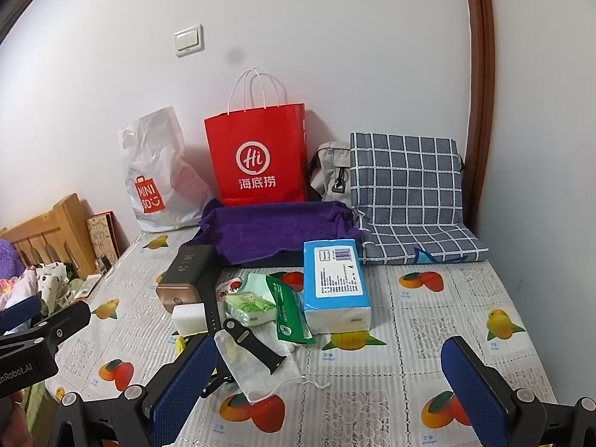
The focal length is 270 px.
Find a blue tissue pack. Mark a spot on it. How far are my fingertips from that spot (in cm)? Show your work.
Where the fingertips would meet: pixel (331, 333), depth: about 12.9 cm
Blue tissue pack: pixel (335, 280), depth: about 38.0 cm
Ahead = object depth - fingertip depth = 38.0 - 12.9 = 25.1 cm
Right of the fingertips: about 0.8 cm
Down from the fingertips: about -0.8 cm
Total distance = sqrt(ahead^2 + right^2 + down^2) = sqrt(25.1^2 + 0.8^2 + (-0.8)^2) = 25.1 cm
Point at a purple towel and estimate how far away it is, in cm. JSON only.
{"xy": [276, 230], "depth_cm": 60.1}
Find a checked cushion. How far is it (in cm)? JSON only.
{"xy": [410, 196], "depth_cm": 57.1}
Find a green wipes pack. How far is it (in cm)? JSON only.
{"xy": [251, 308], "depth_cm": 34.9}
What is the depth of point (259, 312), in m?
0.352
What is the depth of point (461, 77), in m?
0.552
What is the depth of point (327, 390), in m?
0.302
